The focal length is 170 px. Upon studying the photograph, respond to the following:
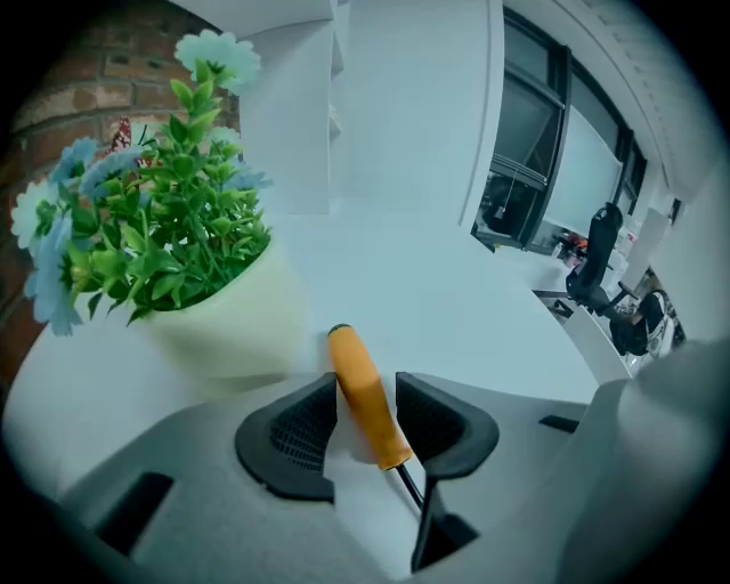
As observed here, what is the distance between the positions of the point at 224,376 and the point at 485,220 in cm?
185.3

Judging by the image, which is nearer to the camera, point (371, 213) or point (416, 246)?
point (416, 246)

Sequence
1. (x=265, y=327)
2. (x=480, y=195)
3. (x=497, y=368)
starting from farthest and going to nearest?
(x=480, y=195), (x=497, y=368), (x=265, y=327)

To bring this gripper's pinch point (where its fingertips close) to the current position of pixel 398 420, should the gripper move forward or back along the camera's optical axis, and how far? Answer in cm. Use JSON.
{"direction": "back", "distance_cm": 2.3}

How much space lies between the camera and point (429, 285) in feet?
0.70

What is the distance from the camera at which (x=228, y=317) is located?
0.08 meters

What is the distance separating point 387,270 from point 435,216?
40.6cm

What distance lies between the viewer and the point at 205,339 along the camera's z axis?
69 millimetres

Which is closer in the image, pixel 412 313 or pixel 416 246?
pixel 412 313

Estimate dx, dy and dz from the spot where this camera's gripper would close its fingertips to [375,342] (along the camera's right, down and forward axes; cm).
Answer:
(0.2, -0.7, 3.4)

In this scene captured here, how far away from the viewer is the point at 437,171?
0.81m

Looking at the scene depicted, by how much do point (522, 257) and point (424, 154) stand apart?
1.36 m

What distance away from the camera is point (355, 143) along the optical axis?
28.37 inches

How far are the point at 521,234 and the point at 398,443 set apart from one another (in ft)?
6.92

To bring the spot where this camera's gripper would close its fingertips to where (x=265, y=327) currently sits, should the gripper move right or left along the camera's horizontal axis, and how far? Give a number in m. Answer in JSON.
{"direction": "left", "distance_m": 0.070}

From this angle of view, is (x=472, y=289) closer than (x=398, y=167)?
Yes

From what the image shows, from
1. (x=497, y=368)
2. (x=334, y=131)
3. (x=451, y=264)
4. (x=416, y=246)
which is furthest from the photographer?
(x=334, y=131)

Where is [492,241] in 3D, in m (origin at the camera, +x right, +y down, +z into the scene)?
(1.165, -0.437, 1.335)

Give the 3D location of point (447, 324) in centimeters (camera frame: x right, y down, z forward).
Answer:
(8.5, 3.6, 16.5)

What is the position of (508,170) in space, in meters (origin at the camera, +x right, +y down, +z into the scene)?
(1.117, -0.923, 0.947)

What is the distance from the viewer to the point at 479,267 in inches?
10.50

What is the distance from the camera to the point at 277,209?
1.345 feet

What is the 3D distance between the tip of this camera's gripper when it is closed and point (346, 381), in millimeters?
22

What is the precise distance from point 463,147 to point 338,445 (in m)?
1.22

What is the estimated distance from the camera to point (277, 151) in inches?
12.54

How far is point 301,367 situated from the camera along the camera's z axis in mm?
120

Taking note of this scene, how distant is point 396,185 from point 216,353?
103.4 centimetres
